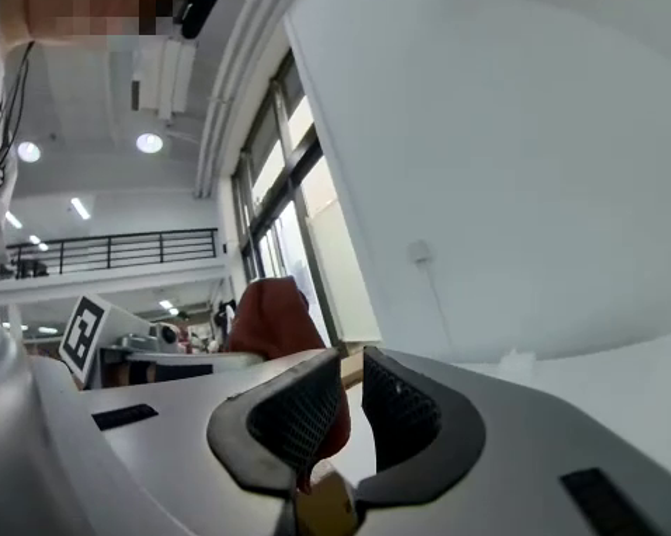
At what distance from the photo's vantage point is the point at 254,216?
3321mm

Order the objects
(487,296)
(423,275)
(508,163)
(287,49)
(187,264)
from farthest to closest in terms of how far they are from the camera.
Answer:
1. (187,264)
2. (287,49)
3. (423,275)
4. (487,296)
5. (508,163)

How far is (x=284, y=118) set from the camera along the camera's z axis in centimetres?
248.5

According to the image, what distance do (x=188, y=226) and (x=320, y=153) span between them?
13.772 ft

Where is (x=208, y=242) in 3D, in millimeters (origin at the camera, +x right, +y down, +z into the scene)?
(-3013, -559, 4631)

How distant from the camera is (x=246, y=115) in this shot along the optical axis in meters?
3.26

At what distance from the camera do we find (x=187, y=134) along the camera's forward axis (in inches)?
141.01

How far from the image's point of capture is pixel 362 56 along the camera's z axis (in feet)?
2.92

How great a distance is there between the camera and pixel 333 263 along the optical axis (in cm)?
190.5

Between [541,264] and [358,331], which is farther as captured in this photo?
[358,331]

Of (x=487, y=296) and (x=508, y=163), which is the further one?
(x=487, y=296)

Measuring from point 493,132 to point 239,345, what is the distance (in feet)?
2.92

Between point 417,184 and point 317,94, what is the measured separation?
3.770 feet

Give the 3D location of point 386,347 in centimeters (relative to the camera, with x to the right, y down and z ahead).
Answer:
(26.7, 42.5, 108.8)

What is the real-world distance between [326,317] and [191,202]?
4867mm

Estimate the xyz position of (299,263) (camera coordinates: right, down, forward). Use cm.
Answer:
(-40.3, -5.3, 238.4)

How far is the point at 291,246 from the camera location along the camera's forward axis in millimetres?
2522

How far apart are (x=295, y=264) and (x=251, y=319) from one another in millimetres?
2347

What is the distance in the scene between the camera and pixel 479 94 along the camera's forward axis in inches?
20.55

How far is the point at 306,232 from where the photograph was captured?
216.1 cm

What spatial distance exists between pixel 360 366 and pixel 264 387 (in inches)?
41.67

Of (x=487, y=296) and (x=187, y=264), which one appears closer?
(x=487, y=296)

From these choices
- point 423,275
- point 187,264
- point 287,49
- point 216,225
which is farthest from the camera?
point 216,225
